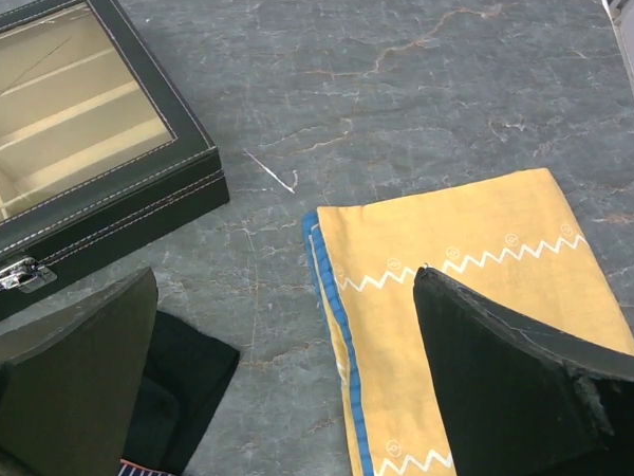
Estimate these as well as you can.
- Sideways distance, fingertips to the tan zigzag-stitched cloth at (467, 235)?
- Right: 15.2 cm.
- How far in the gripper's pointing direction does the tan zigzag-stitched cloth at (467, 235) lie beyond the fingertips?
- 15.6 cm.
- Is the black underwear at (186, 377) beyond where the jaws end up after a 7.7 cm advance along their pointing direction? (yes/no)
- No.
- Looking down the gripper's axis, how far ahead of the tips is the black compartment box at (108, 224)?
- 14.0 cm.
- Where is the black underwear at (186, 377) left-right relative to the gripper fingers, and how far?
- Left: 7.6 cm.
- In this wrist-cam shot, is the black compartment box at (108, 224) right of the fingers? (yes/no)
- No.
